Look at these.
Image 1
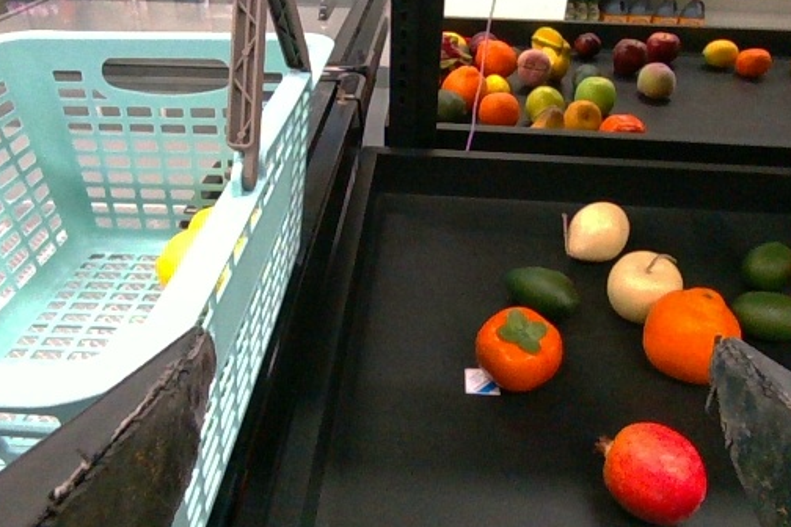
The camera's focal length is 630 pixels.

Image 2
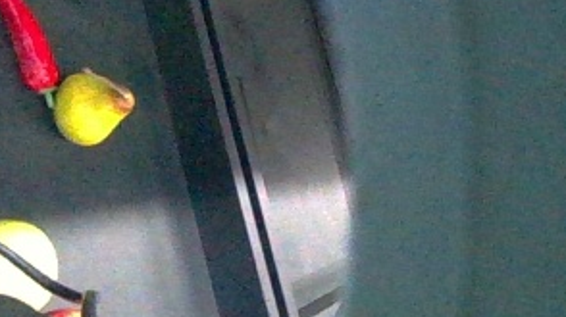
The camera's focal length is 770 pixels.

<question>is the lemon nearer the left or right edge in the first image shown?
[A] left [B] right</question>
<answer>B</answer>
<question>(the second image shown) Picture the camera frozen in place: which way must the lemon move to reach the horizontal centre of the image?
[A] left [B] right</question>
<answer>B</answer>
